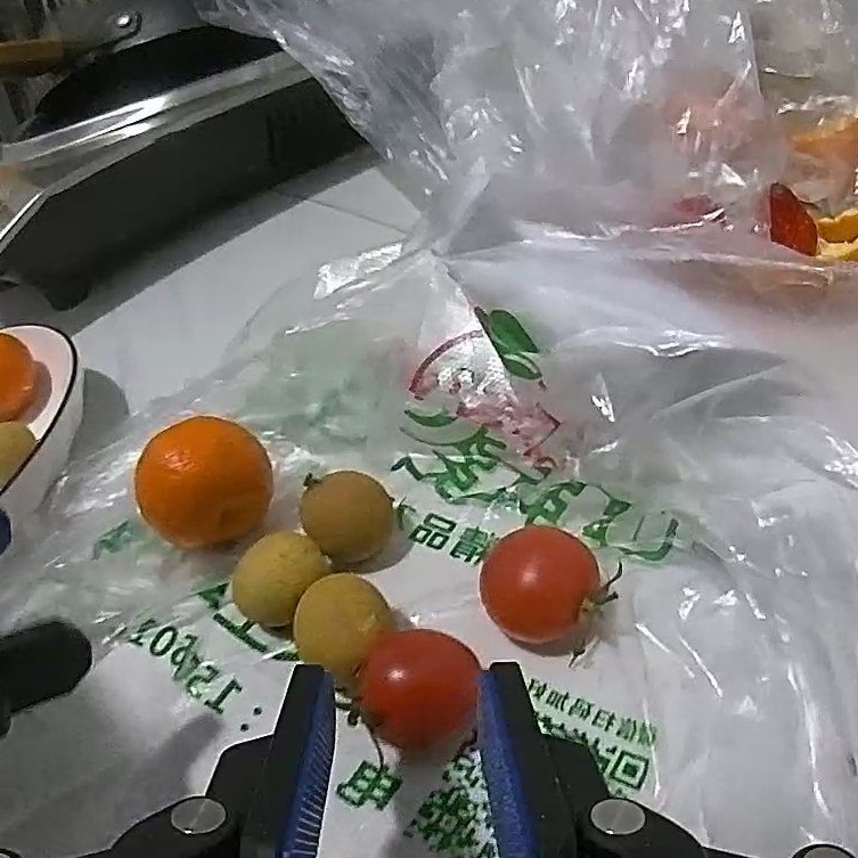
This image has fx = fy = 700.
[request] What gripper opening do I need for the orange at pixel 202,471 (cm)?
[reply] 4.1 centimeters.
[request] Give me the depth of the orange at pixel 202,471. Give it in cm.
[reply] 18.7 centimeters.
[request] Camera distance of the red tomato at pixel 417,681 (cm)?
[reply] 14.1 centimeters.
